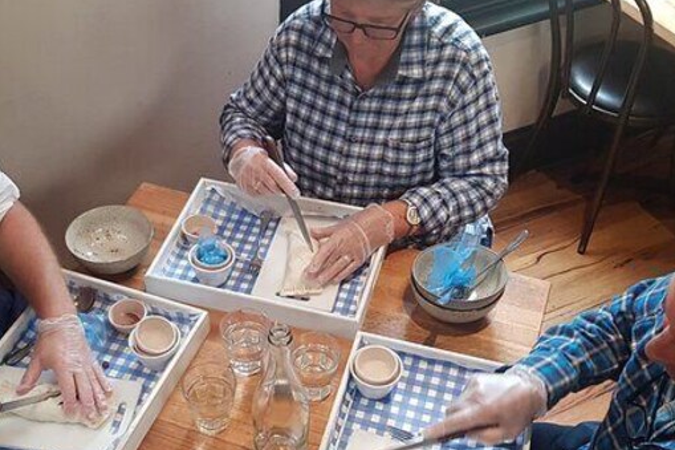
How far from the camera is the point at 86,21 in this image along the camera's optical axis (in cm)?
234

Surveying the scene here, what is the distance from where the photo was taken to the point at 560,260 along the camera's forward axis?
3.24 metres

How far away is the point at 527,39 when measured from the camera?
3262mm

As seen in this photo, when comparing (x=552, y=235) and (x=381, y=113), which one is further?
(x=552, y=235)

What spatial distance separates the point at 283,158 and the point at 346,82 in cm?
31

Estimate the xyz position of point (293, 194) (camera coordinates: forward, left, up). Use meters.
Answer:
(1.94, 0.10, 0.07)

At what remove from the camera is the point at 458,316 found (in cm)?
174

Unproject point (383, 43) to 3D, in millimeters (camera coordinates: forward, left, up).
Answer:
(1941, -103, 409)

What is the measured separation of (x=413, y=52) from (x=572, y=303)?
1.44m

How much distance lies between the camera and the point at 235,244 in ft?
6.15

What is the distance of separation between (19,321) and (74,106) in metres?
1.01

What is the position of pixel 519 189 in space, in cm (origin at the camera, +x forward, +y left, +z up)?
(356, -75, 15)

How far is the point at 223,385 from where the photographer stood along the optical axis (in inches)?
62.9

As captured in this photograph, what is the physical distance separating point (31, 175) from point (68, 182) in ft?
0.41

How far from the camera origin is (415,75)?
78.2 inches

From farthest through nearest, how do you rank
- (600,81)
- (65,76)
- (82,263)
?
1. (600,81)
2. (65,76)
3. (82,263)

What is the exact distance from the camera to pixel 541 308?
1.84m

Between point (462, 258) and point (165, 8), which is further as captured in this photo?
point (165, 8)

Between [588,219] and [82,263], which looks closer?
[82,263]

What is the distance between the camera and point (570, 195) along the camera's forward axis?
3555 millimetres

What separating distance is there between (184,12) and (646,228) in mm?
2000

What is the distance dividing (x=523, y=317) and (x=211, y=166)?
1.42 meters

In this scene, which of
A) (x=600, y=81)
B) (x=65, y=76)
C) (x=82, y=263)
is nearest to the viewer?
(x=82, y=263)
